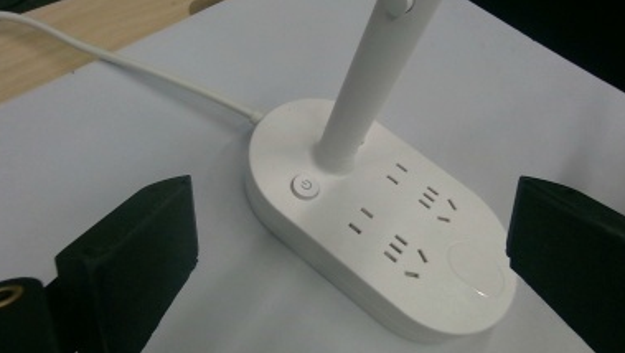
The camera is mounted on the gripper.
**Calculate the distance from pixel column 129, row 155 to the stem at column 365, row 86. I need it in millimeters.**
155 mm

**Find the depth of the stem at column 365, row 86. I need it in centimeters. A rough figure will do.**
16 cm

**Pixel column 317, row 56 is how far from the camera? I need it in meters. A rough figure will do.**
0.31 m

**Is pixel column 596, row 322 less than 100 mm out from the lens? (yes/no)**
yes

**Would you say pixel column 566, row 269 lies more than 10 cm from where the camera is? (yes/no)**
no

